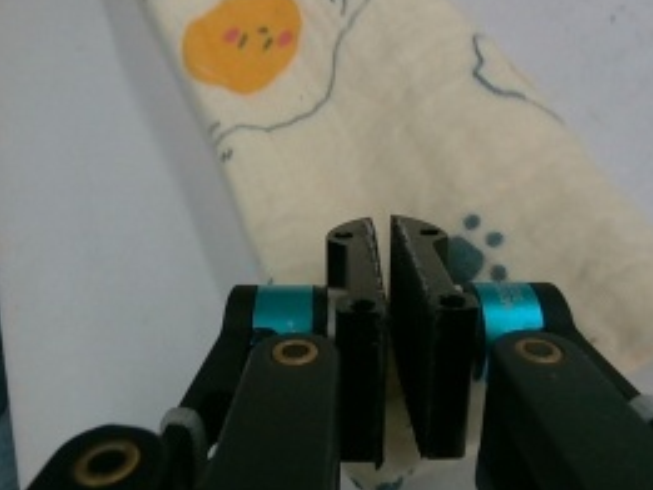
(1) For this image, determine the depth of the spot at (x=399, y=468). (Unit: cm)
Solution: 9.7 cm.
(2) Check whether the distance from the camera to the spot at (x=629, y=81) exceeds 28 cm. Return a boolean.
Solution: False
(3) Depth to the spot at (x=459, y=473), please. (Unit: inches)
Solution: 4.0 in.
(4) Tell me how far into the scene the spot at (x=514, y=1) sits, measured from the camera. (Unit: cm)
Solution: 15.6 cm.
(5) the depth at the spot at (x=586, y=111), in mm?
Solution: 133 mm.
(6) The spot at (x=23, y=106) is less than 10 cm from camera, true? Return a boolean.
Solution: False
